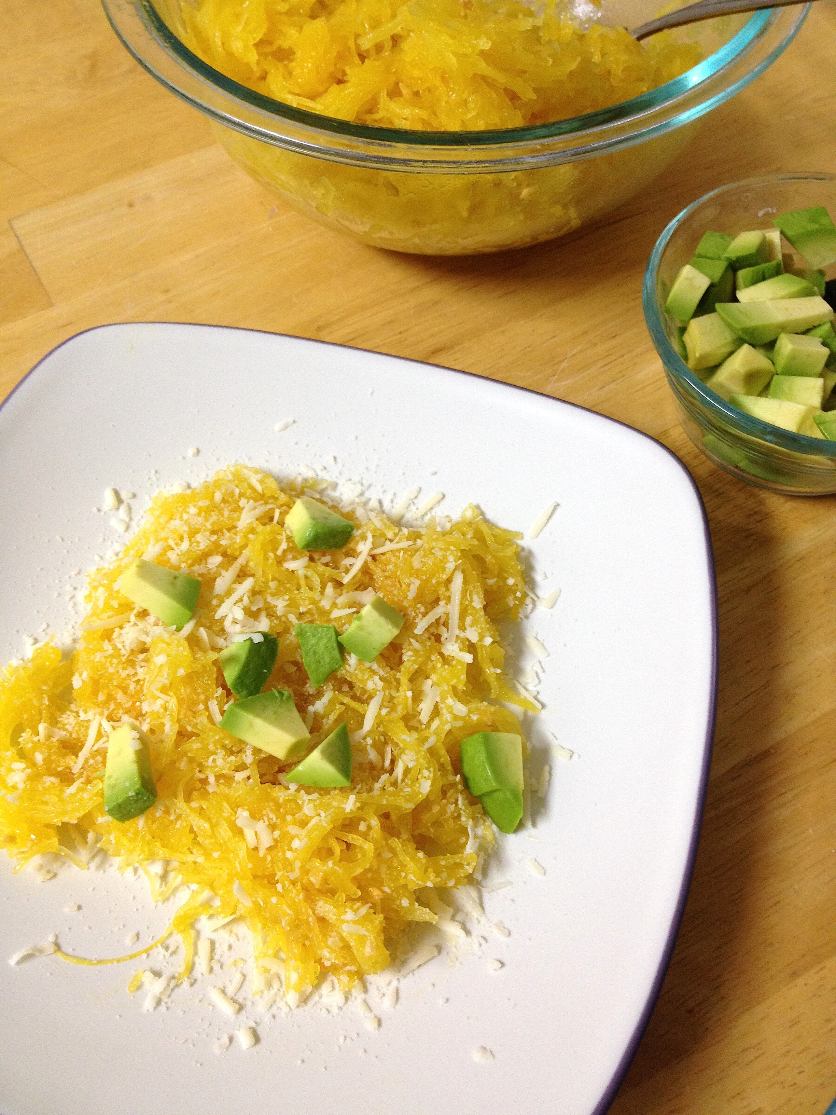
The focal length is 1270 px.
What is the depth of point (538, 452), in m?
0.436
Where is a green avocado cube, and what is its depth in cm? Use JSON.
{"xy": [495, 775], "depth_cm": 37.6}
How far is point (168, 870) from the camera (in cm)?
38.2
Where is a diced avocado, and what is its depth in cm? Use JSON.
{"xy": [128, 774], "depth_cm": 37.1}
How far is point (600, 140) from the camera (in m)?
0.396
